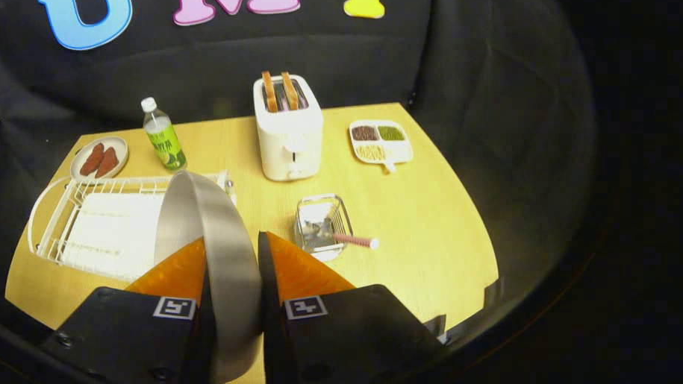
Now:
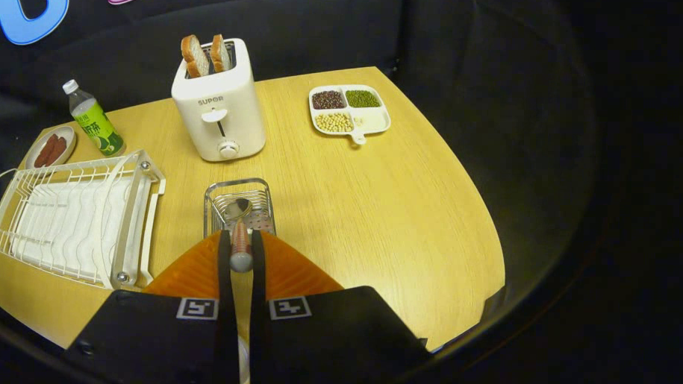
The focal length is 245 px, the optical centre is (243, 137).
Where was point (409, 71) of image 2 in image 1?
[424, 106]
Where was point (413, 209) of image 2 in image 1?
[429, 220]
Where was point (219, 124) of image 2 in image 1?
[294, 153]
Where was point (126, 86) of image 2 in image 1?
[181, 104]
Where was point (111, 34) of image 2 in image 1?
[171, 53]
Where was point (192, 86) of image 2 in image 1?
[275, 119]
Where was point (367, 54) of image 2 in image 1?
[390, 89]
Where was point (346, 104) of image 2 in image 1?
[379, 137]
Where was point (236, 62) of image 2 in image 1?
[307, 100]
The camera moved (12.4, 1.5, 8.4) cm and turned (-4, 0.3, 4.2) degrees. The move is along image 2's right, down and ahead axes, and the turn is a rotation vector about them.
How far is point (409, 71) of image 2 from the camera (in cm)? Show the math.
Same point in image 1: (424, 106)
Lens distortion: too large to triangulate
Depth: about 71.1 cm
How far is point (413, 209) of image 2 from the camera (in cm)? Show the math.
Same point in image 1: (429, 220)
Lens distortion: too large to triangulate
Depth: about 26.8 cm
